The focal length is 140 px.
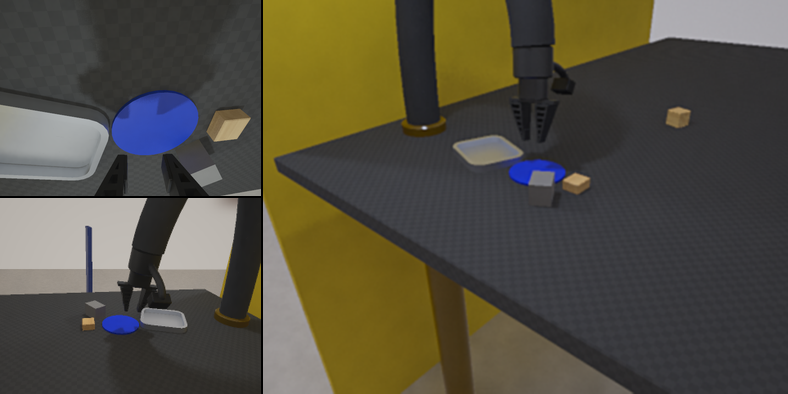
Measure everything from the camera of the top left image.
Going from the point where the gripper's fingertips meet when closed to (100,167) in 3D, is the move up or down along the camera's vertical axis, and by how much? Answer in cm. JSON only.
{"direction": "down", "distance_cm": 4.4}

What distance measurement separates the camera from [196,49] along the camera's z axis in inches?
4.22

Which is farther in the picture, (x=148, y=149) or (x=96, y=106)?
(x=148, y=149)

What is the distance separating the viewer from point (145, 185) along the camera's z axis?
23.0 centimetres

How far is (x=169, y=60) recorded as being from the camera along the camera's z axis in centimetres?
11.0

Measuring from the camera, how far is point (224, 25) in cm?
10.0

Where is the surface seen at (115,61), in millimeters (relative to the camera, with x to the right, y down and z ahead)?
(-11, -27, 104)

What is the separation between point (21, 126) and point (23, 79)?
0.05 meters

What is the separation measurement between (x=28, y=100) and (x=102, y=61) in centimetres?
6.5

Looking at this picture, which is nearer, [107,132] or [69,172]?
[107,132]

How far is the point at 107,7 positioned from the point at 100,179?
0.683 feet

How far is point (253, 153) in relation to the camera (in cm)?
21.5

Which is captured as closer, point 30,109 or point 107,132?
point 30,109

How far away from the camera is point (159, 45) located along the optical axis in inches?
4.01

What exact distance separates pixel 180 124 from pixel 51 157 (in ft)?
0.47

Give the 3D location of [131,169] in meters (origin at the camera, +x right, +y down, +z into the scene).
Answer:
(0.001, 0.100, 0.196)

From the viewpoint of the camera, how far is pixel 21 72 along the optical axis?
100 mm

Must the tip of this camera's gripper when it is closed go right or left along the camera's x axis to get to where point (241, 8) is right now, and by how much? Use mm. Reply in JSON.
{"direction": "right", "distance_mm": 65}

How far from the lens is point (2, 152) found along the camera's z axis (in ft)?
0.46

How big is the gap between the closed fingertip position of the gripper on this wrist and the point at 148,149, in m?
0.07

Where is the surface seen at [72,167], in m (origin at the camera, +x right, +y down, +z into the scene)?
(-0.070, 0.083, 0.168)

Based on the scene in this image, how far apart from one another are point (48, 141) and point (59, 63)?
0.08 m

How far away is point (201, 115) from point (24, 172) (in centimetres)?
19.8

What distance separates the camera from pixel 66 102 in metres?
0.12

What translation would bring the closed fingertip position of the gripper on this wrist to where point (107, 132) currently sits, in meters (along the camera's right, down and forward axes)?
(-0.031, -0.015, 0.025)
